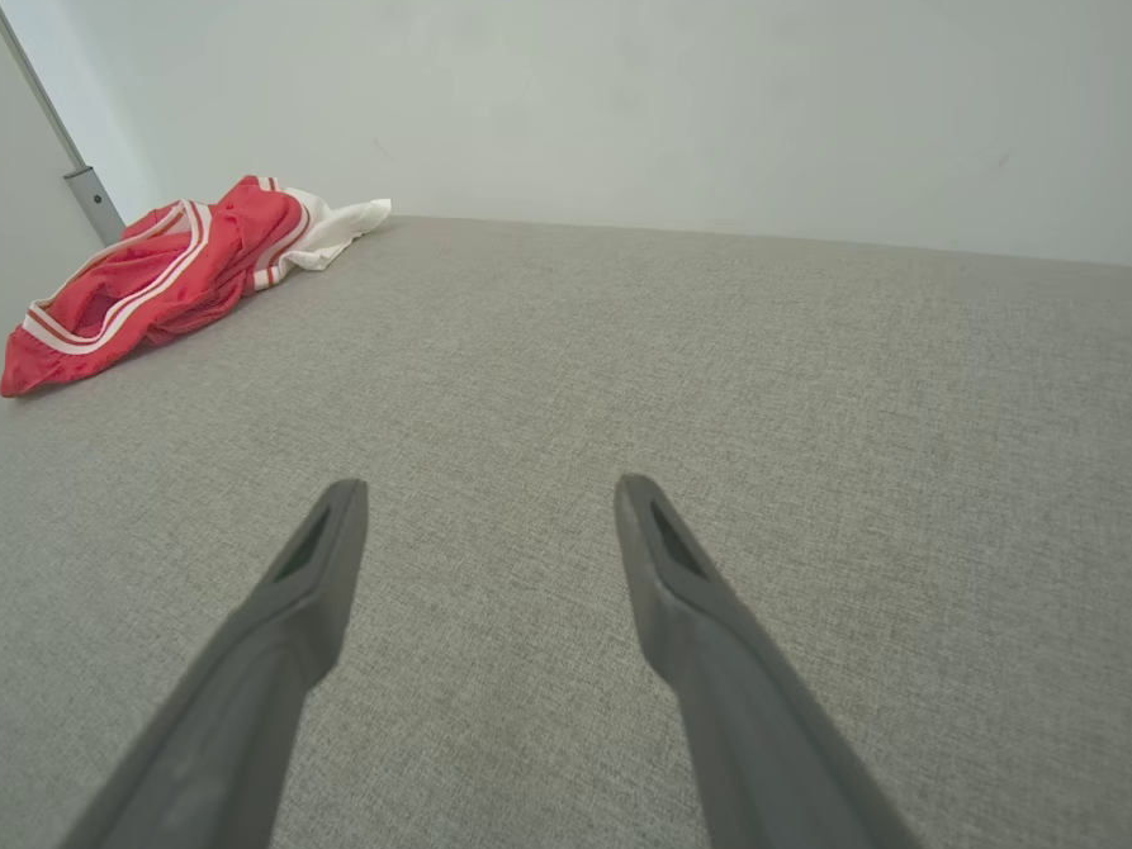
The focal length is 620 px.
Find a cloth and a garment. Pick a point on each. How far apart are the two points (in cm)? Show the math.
Cloth: pixel (208, 266), depth ≈ 39.7 cm
Garment: pixel (157, 284), depth ≈ 39.9 cm
Gap across the image ≈ 3.7 cm
Depth gap = 39.9 - 39.7 = 0.2 cm
Straight-line distance = sqrt(gap across the image^2 + depth gap^2) = sqrt(3.7^2 + 0.2^2) = 3.7 cm
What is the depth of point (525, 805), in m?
0.156
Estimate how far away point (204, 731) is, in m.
0.065
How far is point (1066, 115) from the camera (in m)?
0.381
